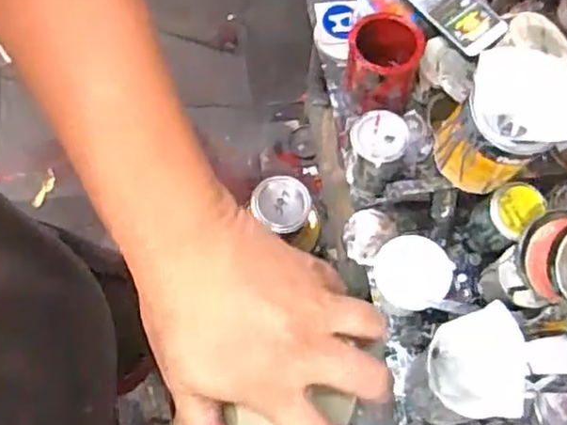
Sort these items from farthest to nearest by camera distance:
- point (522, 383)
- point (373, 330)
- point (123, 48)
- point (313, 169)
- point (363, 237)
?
1. point (313, 169)
2. point (363, 237)
3. point (522, 383)
4. point (373, 330)
5. point (123, 48)

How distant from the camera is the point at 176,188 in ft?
1.010

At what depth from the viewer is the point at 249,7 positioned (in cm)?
173.5

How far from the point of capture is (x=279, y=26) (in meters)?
1.696

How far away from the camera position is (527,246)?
0.759 m

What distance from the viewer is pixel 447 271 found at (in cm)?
77.3

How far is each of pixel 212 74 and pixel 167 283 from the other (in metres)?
1.428

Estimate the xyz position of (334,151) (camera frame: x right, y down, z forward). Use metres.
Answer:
(0.102, -0.121, 1.249)

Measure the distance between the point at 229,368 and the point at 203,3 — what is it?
1.595m

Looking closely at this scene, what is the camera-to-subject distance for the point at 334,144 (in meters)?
1.248

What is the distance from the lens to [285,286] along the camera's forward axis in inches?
12.69

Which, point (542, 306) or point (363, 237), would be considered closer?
point (542, 306)

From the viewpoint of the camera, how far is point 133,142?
1.004 feet

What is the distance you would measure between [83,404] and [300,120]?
133.0 cm

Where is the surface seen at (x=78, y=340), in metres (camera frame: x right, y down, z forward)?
(-0.116, 0.072, 0.352)

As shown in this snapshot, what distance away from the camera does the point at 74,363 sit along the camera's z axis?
34.2 cm

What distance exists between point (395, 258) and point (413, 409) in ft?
0.646

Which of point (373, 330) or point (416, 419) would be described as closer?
point (373, 330)

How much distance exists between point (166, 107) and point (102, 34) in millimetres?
44

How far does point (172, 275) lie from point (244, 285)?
0.037 meters

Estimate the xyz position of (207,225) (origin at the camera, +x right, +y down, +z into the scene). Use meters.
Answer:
(-0.038, 0.006, 0.310)

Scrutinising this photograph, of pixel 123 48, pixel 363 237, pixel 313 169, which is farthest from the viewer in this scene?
pixel 313 169

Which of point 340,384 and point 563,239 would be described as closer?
point 340,384
